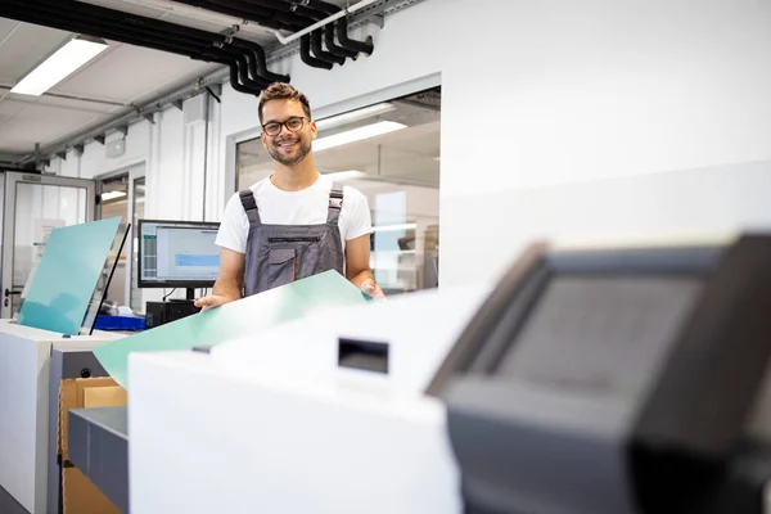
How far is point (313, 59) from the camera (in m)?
3.545
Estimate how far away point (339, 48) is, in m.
3.414
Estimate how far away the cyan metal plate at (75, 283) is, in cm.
202.3
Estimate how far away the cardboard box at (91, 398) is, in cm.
161.6
